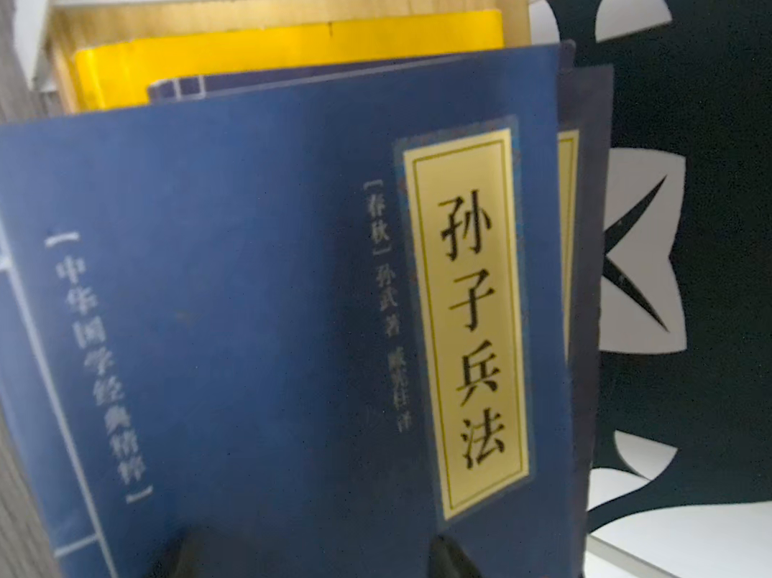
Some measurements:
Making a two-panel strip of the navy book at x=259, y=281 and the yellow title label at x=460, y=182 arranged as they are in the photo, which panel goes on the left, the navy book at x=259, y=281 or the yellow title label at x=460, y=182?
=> the navy book
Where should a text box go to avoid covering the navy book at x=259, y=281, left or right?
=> right
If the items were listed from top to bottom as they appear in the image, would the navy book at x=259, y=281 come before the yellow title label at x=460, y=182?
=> no
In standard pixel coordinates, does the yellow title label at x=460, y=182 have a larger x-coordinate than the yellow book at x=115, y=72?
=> yes
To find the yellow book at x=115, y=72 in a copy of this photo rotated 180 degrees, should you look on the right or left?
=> right
